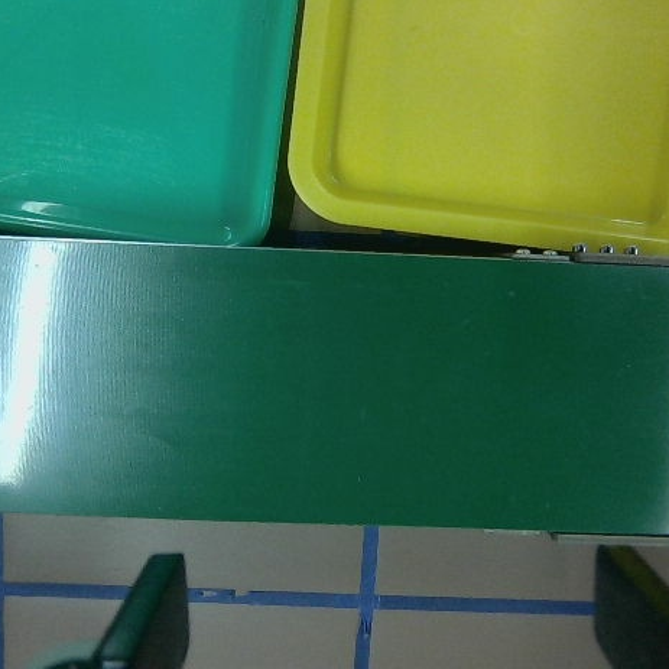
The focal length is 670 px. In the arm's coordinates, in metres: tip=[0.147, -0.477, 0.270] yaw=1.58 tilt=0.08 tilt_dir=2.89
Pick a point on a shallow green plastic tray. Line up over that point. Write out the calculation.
Shallow green plastic tray: at (65, 104)
Where the gripper would land: (352, 417)
Offset right in the picture: about -0.168 m
Offset up in the picture: about 0.187 m
Picture right, in the arm's axes = (cos(yaw), sin(yaw)) = (cos(1.58), sin(1.58)) = (-0.009, 1.000)
Picture up, in the arm's axes = (-sin(yaw), cos(yaw)) = (-1.000, -0.009)
Move = offset right * picture right + offset up * picture up = -0.168 * (-0.009, 1.000) + 0.187 * (-1.000, -0.009) = (-0.185, -0.170) m
Target = tip + move = (0.147, -0.477) + (-0.185, -0.170) = (-0.038, -0.647) m
Length of the move = sqrt((-0.185)^2 + (-0.170)^2) = 0.251 m
Lined up already (within 0.02 m)? 0.251 >= 0.02, so no
